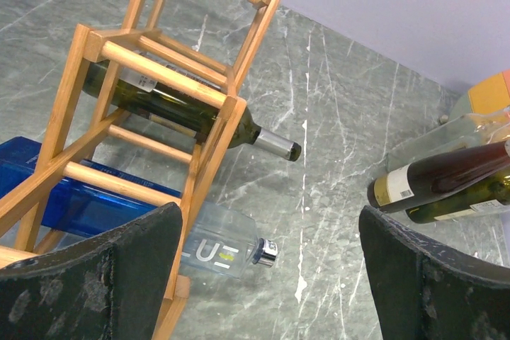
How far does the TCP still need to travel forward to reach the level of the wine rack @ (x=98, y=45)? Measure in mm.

It's 125 mm.

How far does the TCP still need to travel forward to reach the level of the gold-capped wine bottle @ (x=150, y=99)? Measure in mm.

It's 211 mm.

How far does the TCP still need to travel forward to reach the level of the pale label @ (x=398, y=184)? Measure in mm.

It's 240 mm.

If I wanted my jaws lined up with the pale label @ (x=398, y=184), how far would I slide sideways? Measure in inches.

Roughly 8.2 in right.

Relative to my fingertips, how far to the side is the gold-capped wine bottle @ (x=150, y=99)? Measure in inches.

Roughly 5.9 in left.

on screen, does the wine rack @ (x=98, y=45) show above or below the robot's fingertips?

The wine rack @ (x=98, y=45) appears above the robot's fingertips in the picture.

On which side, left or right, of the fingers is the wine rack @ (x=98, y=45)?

That's left.

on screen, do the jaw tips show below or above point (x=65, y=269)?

The jaw tips appear above point (x=65, y=269) in the picture.

